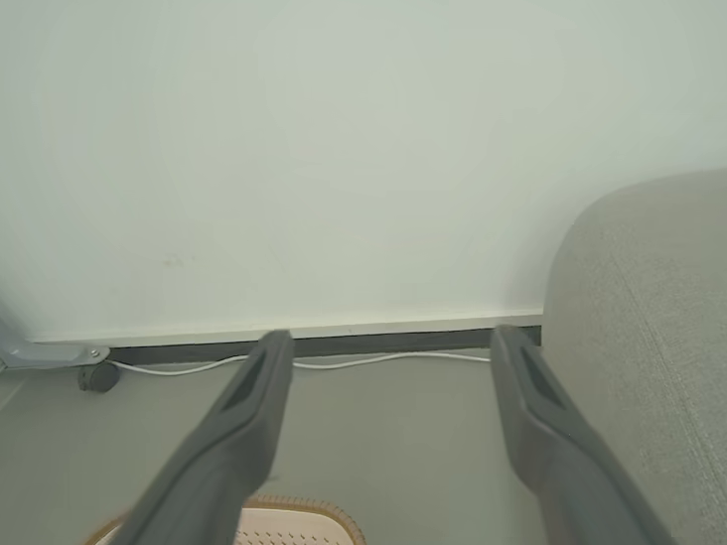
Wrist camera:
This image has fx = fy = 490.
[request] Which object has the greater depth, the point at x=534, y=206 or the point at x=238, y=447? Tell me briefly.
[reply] The point at x=534, y=206, by depth.
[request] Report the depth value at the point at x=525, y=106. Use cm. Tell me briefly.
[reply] Roughly 59.0 cm from the viewpoint.
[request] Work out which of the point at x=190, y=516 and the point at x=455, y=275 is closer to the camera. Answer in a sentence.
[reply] The point at x=190, y=516 is in front.
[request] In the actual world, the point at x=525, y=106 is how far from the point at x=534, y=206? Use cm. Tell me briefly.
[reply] 13.8 cm or so.
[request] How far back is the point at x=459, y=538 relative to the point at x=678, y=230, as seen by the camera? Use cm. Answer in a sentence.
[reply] The point at x=459, y=538 is farther by 17.2 cm.
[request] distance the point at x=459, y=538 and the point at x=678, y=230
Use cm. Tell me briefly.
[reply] 41.0 cm or so.
